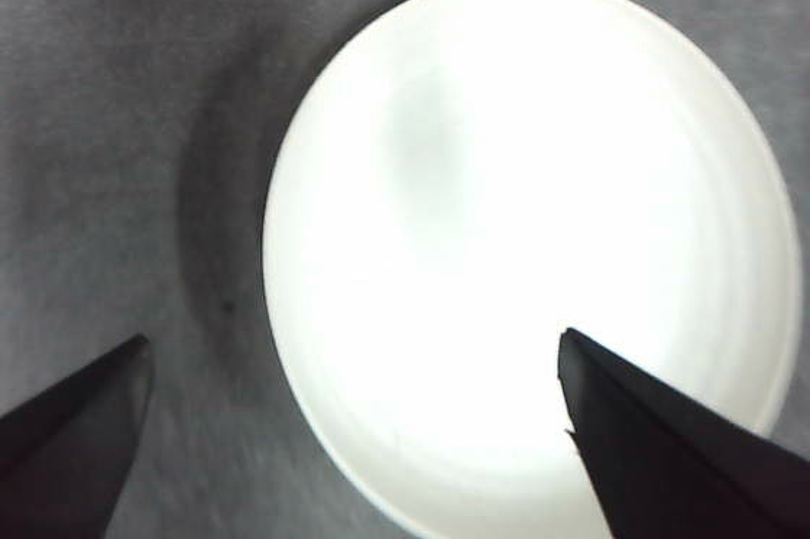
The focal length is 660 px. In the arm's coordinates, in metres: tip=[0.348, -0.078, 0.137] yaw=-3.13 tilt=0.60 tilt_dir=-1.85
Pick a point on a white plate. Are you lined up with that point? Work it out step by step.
White plate: pixel (521, 250)
Spot straight below the gripper: (306, 343)
Error right in the picture ≈ 0.085 m
Error up in the picture ≈ 0.035 m
Picture right, in the arm's axes = (cos(yaw), sin(yaw)) = (cos(-3.13), sin(-3.13)) = (-1.000, -0.012)
Picture up, in the arm's axes = (-sin(yaw), cos(yaw)) = (0.012, -1.000)
Move = error right * picture right + error up * picture up = 0.085 * (-1.000, -0.012) + 0.035 * (0.012, -1.000) = (-0.085, -0.036) m
New position = tip + move = (0.348, -0.078) + (-0.085, -0.036) = (0.263, -0.114) m
Length of the move = sqrt((-0.085)^2 + (-0.036)^2) = 0.092 m
Lined up (within 0.02 m)? 0.092 >= 0.02, so no
